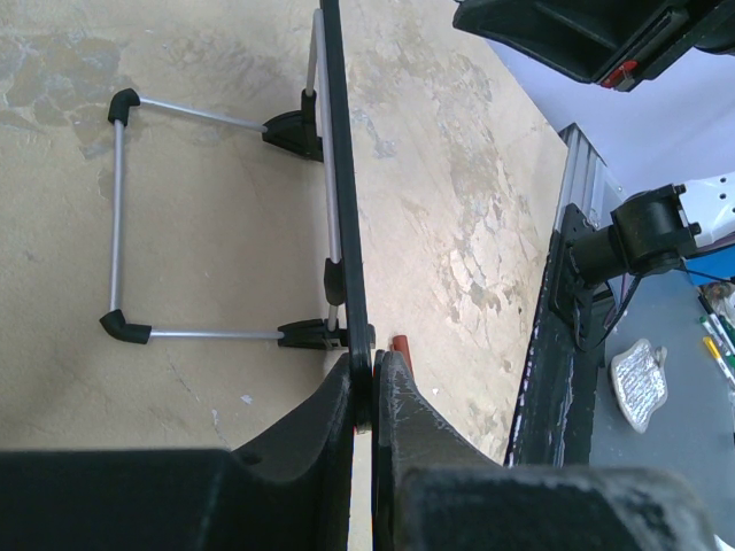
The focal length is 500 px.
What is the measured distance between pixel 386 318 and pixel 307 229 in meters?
0.094

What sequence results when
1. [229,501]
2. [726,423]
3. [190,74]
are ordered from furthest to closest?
[726,423] > [190,74] > [229,501]

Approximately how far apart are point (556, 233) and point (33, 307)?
56.4 centimetres

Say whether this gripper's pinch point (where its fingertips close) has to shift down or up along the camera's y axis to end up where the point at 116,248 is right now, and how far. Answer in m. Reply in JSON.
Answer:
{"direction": "up", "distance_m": 0.042}

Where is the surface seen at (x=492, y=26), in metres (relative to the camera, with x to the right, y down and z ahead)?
(0.060, -0.120, 0.234)

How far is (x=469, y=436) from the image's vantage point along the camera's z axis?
41.1cm

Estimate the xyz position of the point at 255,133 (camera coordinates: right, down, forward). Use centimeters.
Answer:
(-8.4, -10.7, 37.9)

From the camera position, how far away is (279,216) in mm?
367

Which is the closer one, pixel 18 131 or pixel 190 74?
pixel 18 131

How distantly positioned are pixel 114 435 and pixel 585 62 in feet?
1.005

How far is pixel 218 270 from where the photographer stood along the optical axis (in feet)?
1.059

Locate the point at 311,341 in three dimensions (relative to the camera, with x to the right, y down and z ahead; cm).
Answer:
(-3.7, 4.5, 33.7)

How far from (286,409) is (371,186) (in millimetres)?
213

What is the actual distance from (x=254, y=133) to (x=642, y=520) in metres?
0.384

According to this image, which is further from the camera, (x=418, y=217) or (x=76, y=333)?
(x=418, y=217)

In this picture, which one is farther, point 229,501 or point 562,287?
point 562,287

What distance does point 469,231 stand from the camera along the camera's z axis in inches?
20.21

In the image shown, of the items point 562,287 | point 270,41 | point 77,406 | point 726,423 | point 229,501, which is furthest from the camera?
point 726,423

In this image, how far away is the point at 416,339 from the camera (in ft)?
1.349

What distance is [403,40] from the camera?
1.838ft

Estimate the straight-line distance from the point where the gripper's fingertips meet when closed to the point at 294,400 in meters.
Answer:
0.191

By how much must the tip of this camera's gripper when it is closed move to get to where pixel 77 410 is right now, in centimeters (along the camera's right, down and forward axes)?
(-14.5, 4.0, 10.2)

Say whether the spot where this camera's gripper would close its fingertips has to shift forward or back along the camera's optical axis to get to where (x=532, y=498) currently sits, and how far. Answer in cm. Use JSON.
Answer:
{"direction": "back", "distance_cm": 11.7}

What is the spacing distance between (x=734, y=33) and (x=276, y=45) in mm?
334

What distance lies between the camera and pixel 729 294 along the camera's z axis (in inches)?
35.61

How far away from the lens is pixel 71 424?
9.71 inches

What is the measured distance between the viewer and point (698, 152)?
738 mm
